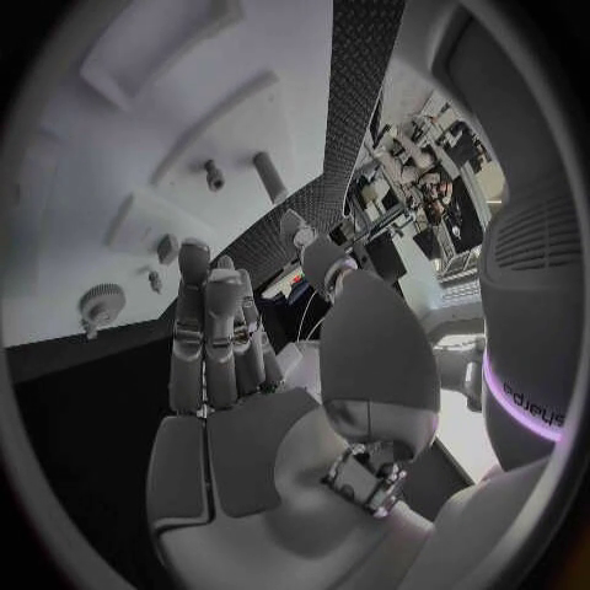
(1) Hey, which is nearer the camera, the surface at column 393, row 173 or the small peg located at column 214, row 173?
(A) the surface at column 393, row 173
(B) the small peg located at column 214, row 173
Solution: (B)
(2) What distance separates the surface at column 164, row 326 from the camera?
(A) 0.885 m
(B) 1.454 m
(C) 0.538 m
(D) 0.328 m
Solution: (D)
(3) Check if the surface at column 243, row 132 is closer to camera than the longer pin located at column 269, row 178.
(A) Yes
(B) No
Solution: (A)
